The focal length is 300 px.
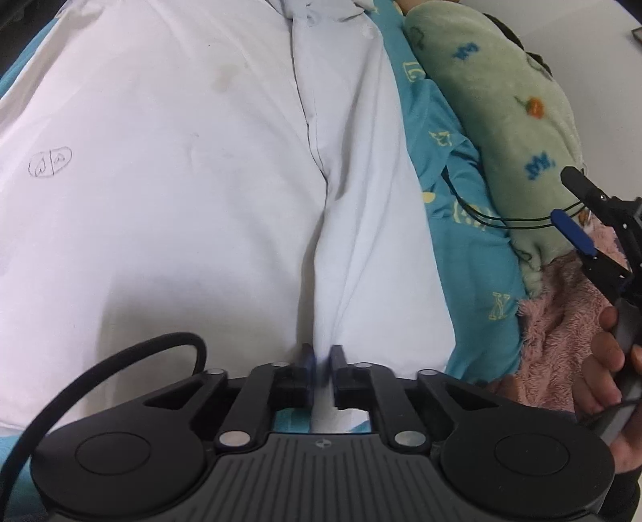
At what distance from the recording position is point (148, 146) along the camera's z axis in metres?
0.149

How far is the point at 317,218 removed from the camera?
0.643ft

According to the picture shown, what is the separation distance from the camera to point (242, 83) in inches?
7.70

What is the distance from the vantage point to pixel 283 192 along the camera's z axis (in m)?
0.189

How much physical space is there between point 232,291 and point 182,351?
1.75 inches

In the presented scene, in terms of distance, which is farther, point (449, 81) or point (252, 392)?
point (449, 81)

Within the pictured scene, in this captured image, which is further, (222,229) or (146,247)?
(222,229)

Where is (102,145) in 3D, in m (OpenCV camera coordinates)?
(-0.137, -0.082, 0.132)

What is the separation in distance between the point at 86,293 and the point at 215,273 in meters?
0.076

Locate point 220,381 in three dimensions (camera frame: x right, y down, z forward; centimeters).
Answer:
(-3.4, 3.3, 8.9)

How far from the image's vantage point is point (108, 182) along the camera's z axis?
0.133 m

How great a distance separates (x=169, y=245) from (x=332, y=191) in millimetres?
116

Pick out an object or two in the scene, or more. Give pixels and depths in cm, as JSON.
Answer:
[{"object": "teal bedsheet", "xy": [471, 182], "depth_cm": 43.3}, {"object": "white polo shirt", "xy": [181, 181], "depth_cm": 15.9}]

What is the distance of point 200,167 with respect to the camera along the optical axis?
0.167 metres

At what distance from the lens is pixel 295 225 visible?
0.617ft

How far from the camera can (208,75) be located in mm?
182

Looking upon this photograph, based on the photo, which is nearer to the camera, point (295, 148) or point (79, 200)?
point (79, 200)

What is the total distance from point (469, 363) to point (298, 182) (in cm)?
27.8
